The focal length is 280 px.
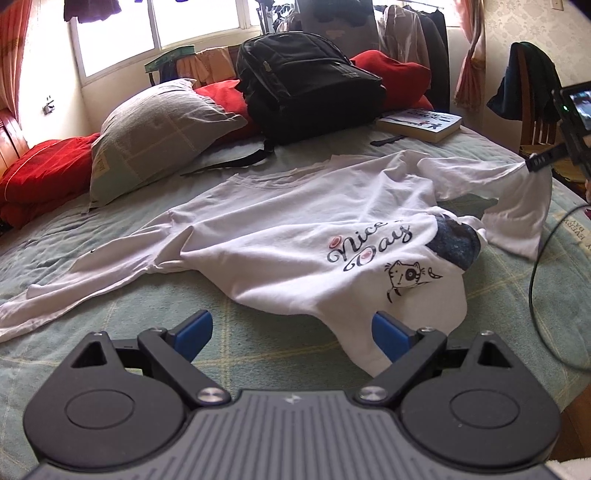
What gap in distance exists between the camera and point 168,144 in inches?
22.80

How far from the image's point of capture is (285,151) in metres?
0.593

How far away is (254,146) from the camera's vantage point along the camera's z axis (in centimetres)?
64.0

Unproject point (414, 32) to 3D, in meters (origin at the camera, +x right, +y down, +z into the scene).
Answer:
(0.816, -1.447, 1.270)

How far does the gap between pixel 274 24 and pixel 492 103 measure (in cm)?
142.7

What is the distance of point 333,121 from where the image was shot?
0.626 metres

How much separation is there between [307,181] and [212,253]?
0.748 feet

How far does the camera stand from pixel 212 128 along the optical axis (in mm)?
599

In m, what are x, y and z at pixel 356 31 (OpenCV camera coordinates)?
(0.432, -1.467, 1.390)

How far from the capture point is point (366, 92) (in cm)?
57.7

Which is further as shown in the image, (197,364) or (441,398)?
(197,364)

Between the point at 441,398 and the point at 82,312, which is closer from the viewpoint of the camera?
the point at 441,398

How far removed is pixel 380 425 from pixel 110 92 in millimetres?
2734

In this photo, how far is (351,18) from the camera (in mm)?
1289

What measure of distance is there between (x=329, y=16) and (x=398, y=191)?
1630 mm

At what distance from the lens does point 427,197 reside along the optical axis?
1.157 feet

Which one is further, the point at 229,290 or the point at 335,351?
the point at 229,290

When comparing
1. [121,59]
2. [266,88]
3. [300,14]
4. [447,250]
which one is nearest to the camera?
[447,250]

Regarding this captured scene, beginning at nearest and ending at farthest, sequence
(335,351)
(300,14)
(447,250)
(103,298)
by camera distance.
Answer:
(447,250)
(335,351)
(103,298)
(300,14)

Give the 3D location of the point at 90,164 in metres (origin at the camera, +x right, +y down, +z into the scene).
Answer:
(-0.611, -0.258, 0.642)

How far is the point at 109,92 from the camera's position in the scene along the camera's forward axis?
173.2 cm

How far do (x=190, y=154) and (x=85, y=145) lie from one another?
24.04 inches

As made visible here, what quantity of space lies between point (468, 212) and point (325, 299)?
11.40 inches
